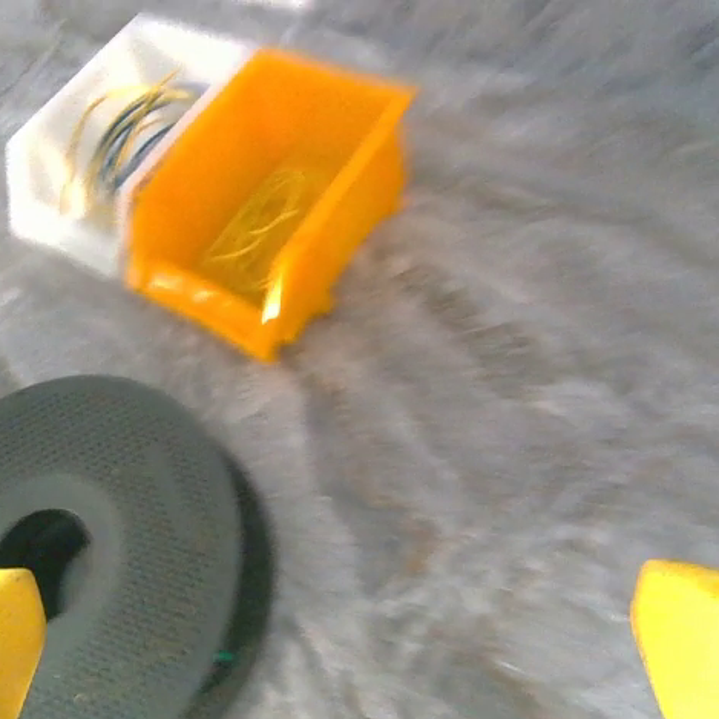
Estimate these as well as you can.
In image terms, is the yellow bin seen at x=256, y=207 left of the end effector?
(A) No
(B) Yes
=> (B) Yes
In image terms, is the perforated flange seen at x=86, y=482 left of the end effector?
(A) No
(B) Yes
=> (B) Yes
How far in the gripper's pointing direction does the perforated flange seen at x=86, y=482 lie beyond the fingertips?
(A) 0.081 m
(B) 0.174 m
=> (B) 0.174 m
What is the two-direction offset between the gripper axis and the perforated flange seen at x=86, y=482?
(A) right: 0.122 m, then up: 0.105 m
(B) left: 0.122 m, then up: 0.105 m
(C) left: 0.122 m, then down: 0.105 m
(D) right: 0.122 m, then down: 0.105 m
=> (C) left: 0.122 m, then down: 0.105 m
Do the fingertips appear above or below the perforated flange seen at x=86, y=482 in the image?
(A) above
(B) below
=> (B) below
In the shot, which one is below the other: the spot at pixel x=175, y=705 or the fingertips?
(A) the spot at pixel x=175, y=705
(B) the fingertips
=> (A) the spot at pixel x=175, y=705
